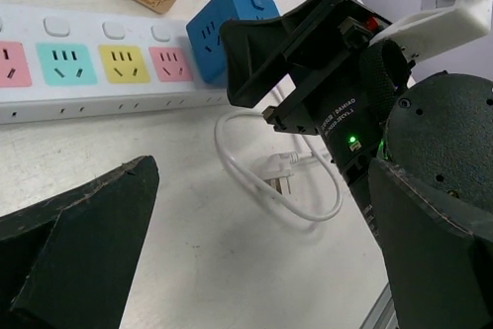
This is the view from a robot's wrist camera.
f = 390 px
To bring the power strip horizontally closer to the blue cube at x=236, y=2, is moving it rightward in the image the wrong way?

no

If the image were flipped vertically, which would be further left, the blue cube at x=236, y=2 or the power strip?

the power strip

